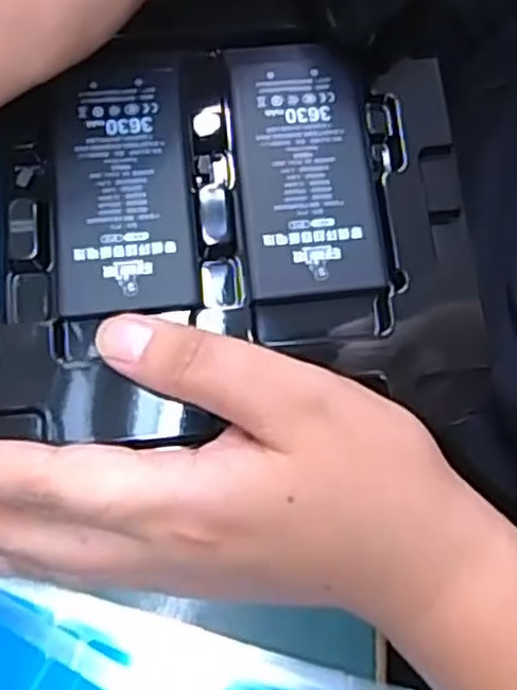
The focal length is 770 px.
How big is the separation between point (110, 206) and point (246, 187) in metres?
0.044

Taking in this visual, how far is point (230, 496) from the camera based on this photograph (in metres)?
0.201

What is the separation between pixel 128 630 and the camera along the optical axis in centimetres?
25.5

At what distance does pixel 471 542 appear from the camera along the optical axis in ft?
0.723

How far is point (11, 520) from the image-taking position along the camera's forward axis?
0.718 ft

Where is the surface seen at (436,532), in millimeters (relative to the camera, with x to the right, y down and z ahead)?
(48, 50, 217)

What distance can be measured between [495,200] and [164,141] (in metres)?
0.172

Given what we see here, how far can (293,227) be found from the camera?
9.56 inches

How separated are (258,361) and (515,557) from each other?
92 mm

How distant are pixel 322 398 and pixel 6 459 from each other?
8.5 cm

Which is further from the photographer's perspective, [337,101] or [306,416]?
[337,101]

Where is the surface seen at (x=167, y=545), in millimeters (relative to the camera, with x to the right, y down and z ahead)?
(-23, 50, 204)

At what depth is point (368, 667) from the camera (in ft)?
0.848

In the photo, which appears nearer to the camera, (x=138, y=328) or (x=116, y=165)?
(x=138, y=328)

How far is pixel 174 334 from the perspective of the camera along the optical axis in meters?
0.213

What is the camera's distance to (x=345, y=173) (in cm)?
24.7

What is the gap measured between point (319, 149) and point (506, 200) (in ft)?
0.421

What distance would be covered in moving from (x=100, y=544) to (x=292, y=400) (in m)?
0.064

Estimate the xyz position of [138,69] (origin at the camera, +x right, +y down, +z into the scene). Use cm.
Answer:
(-4.0, -9.2, 24.9)

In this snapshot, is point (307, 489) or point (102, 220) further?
point (102, 220)

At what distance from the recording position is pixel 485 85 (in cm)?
37.8
